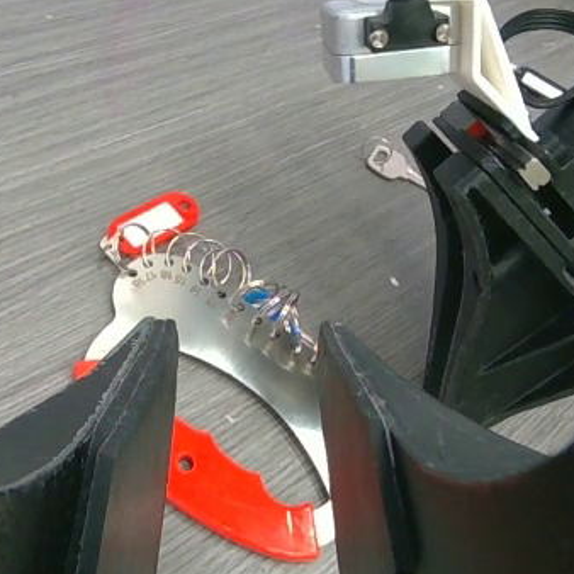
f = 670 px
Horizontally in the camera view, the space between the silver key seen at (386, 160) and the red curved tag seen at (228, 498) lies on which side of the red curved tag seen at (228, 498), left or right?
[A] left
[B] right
B
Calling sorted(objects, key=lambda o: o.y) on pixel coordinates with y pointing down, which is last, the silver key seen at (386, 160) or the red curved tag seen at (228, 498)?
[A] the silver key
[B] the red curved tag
B
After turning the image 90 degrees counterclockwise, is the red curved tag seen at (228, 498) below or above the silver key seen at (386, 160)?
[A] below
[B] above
A
